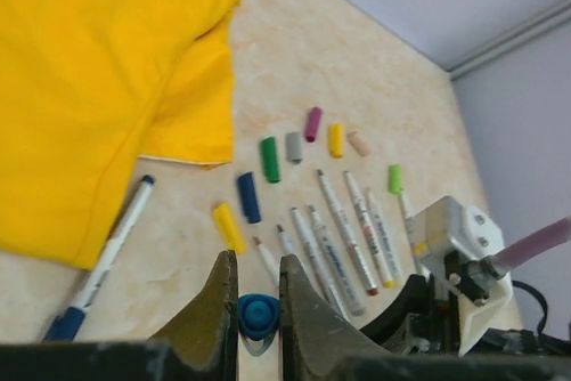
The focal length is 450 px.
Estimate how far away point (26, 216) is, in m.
0.22
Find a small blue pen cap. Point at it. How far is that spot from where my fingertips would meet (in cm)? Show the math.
Where the fingertips would meet: at (263, 266), depth ~ 14.9 cm
Small blue pen cap: at (259, 310), depth ~ 11.8 cm
Forward = object depth - fingertip depth = 11.8 - 14.9 = -3.1 cm
Right of the fingertips ~ -0.1 cm
Down from the fingertips ~ 0.8 cm
Total distance = sqrt(forward**2 + right**2 + down**2) = sqrt((-3.1)**2 + (-0.1)**2 + 0.8**2) = 3.2 cm
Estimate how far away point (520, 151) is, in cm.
77.9
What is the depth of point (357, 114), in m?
0.54
